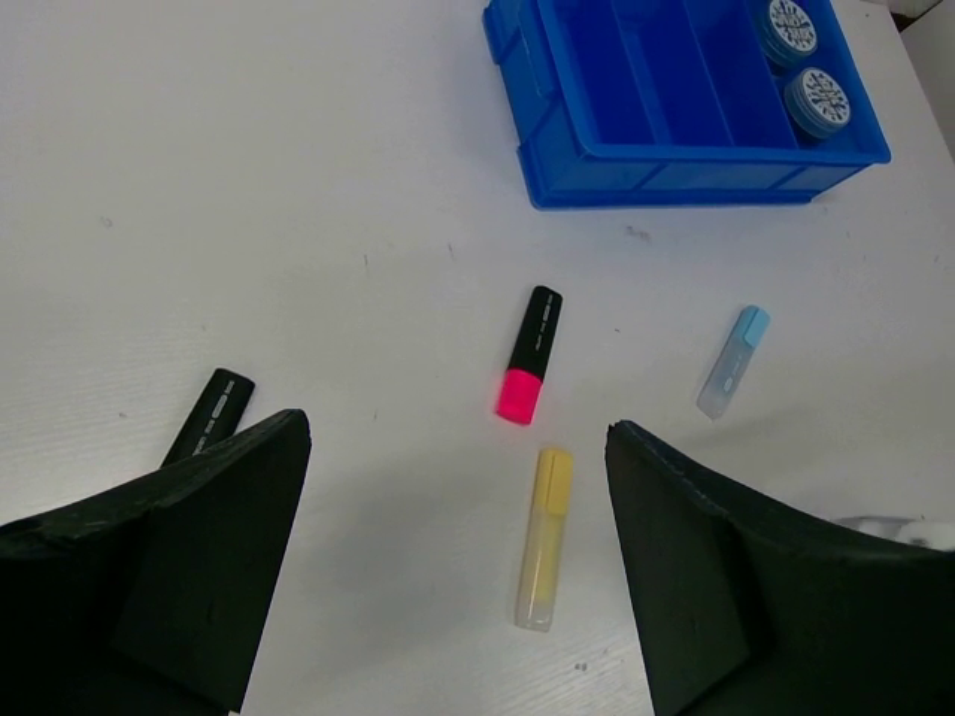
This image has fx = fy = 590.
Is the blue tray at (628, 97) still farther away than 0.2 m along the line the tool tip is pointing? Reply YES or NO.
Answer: YES
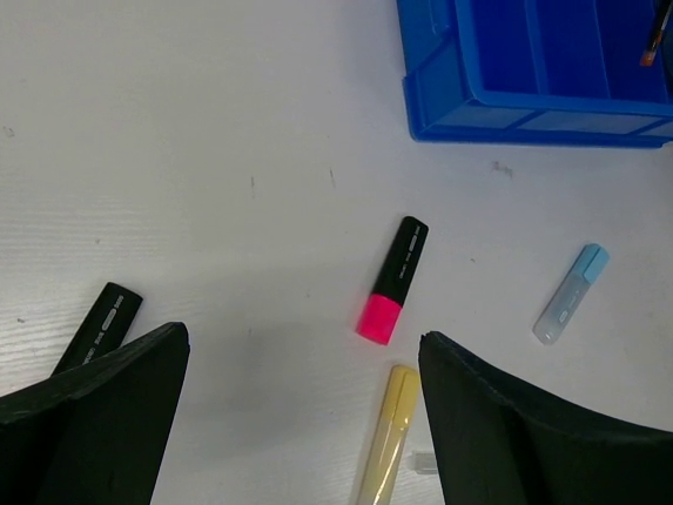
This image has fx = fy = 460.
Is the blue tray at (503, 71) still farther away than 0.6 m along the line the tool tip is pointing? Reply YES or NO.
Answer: NO
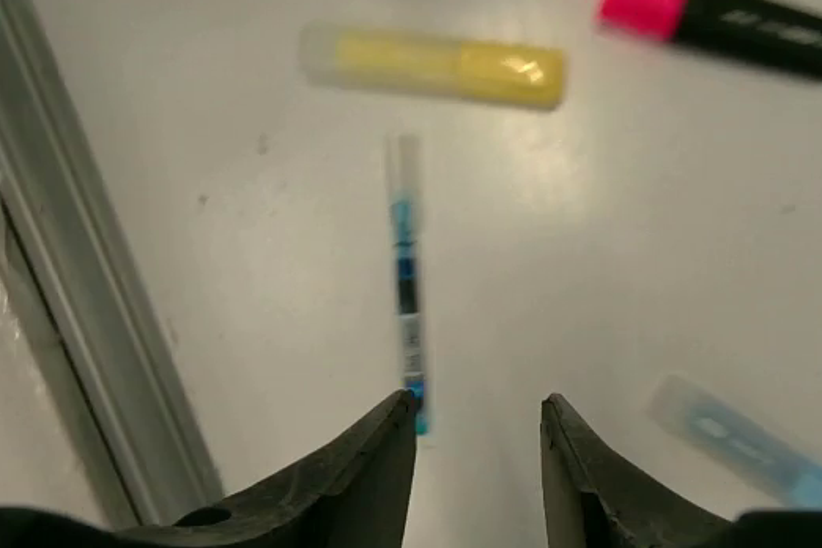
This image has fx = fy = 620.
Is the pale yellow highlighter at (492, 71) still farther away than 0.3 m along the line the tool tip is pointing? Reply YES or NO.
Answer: NO
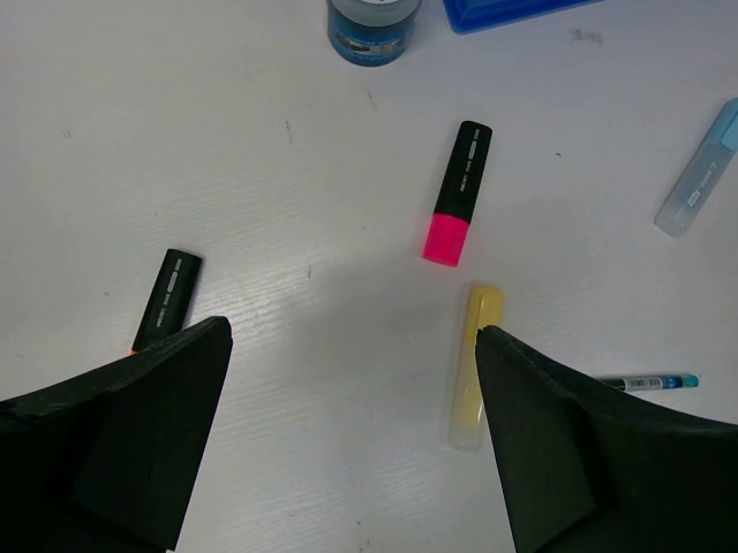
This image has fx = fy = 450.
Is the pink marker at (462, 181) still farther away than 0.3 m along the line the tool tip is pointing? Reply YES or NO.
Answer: NO
